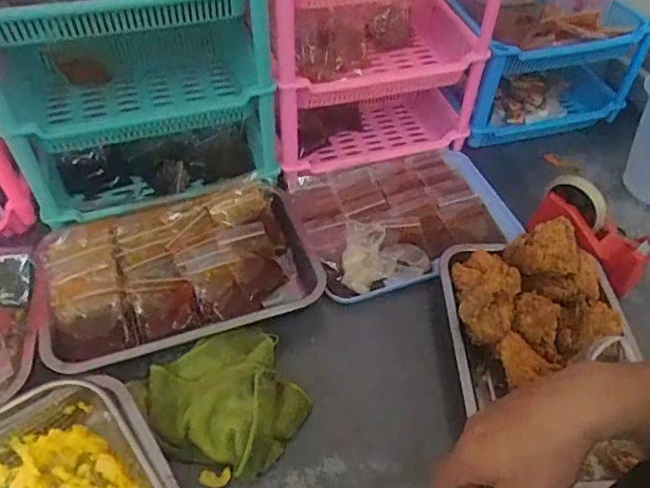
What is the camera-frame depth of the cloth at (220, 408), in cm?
58.3
